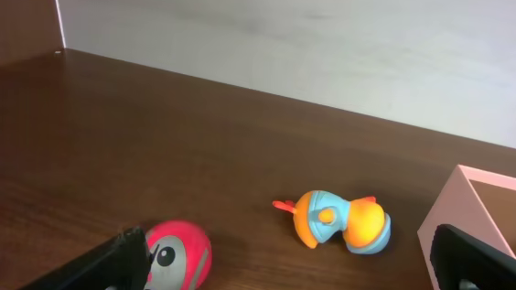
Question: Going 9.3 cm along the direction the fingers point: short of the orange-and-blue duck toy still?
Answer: yes

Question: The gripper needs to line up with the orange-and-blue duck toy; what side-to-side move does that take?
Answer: 3.1 cm to the right

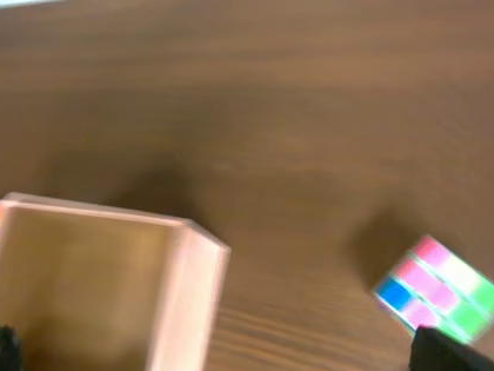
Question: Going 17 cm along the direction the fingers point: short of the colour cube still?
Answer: no

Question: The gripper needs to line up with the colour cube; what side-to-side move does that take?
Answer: 14.9 cm to the right

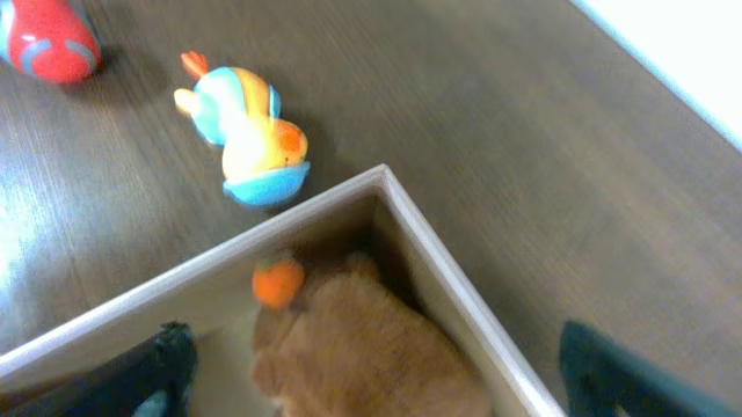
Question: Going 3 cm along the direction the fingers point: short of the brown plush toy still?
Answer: yes

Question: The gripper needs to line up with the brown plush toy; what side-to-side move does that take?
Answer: 0.5 cm to the left

